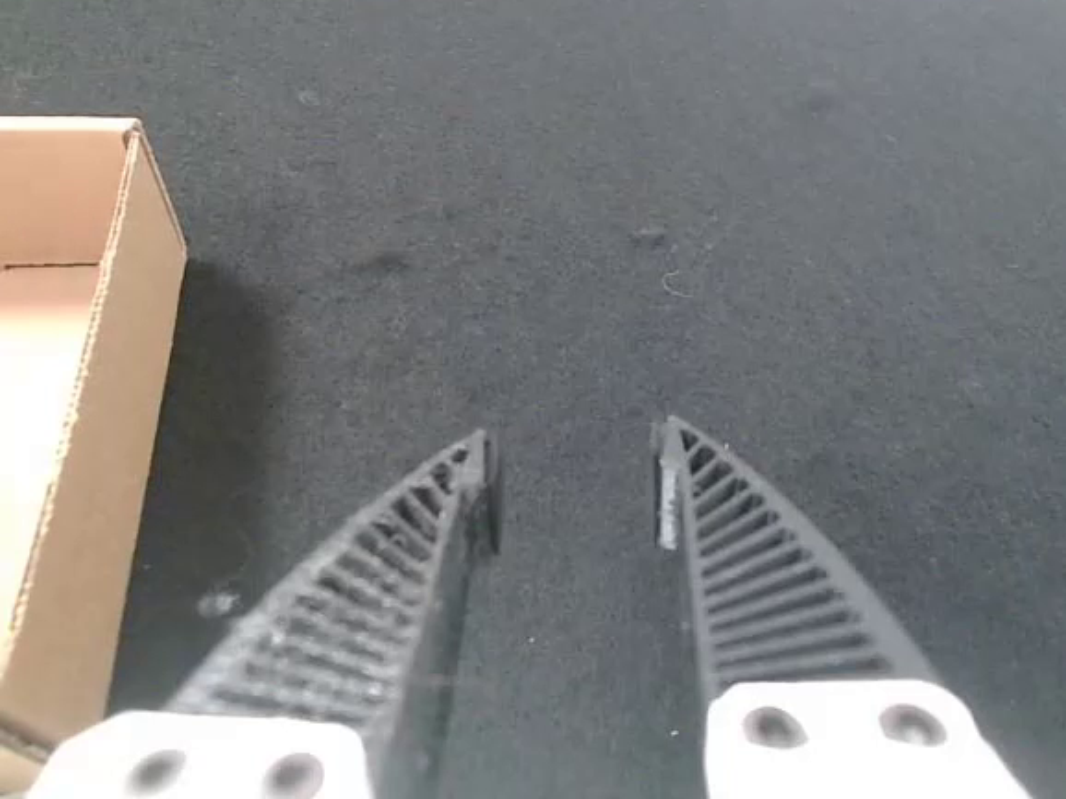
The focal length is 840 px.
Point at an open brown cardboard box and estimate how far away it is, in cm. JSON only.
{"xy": [93, 504], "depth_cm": 17.2}
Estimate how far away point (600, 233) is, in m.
0.275
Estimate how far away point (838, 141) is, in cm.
31.2
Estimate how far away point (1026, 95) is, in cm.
33.8
